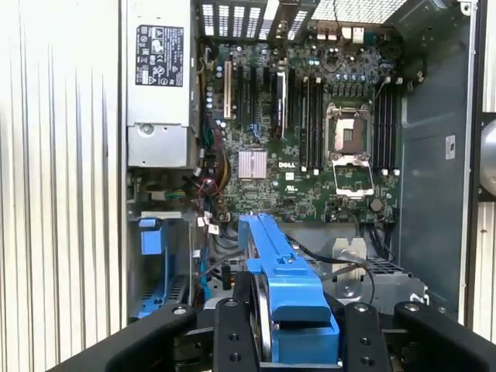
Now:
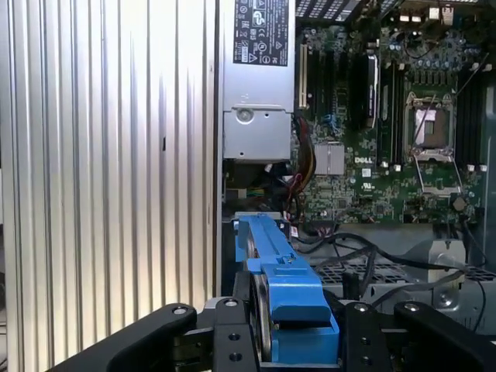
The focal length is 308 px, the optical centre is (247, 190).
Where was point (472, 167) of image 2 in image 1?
[386, 171]
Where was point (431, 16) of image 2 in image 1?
[344, 35]
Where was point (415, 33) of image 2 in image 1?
[331, 50]
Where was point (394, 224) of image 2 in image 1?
[316, 223]
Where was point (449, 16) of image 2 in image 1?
[359, 35]
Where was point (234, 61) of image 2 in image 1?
[136, 83]
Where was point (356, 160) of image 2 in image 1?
[280, 164]
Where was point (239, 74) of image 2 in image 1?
[141, 94]
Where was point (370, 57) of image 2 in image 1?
[278, 74]
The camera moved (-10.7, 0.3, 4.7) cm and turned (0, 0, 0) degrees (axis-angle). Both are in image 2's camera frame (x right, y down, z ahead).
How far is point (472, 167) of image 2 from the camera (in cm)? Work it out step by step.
Match in image 1: (386, 171)
Lens distortion: small
With the camera's turn undone = (386, 171) rotated by (0, 0, 0) degrees = (386, 171)
Disparity in x = 386 - 472 = -86 px
Pixels from centre = 386 - 247 = 139 px
Depth = (focal length × move right - pixels from centre × move ahead) / disparity = (308 × (-10.7) - 139 × 4.7) / (-86) = (-3295.6 - 653.3) / (-86) = -3948.9 / (-86) = 45.9 cm
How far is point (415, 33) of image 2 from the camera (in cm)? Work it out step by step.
Match in image 1: (331, 50)
Lens distortion: small
With the camera's turn undone = (331, 50) rotated by (0, 0, 0) degrees = (331, 50)
Disparity in x = 331 - 415 = -84 px
Pixels from centre = 331 - 247 = 84 px
Depth = (focal length × move right - pixels from centre × move ahead) / disparity = (308 × (-10.7) - 84 × 4.7) / (-84) = (-3295.6 - 394.8) / (-84) = -3690.4 / (-84) = 43.9 cm
